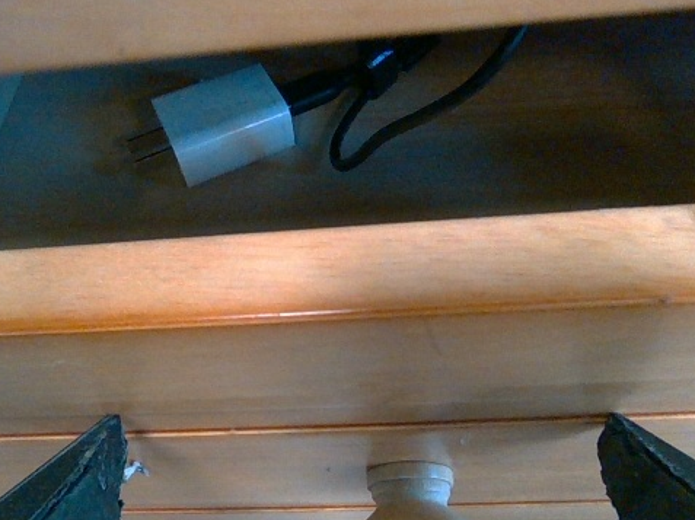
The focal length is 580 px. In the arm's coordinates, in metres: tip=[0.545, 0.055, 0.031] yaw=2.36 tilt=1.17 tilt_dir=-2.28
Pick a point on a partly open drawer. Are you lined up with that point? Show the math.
Partly open drawer: pixel (303, 308)
Spot straight below the gripper: (349, 428)
Gap right in the picture ~ -0.002 m
Gap up in the picture ~ -0.001 m
Picture right, in the arm's axes = (cos(yaw), sin(yaw)) = (cos(2.36), sin(2.36)) = (-0.710, 0.704)
Picture up, in the arm's axes = (-sin(yaw), cos(yaw)) = (-0.704, -0.710)
Move = gap right * picture right + gap up * picture up = -0.002 * (-0.710, 0.704) + (-0.001) * (-0.704, -0.710) = (0.002, -0.001) m
New position = tip + move = (0.545, 0.055) + (0.002, -0.001) = (0.547, 0.054) m
Distance to move = sqrt(0.002**2 + (-0.001)**2) = 0.002 m
Lined up (within 0.02 m)? 0.002 < 0.02, so yes
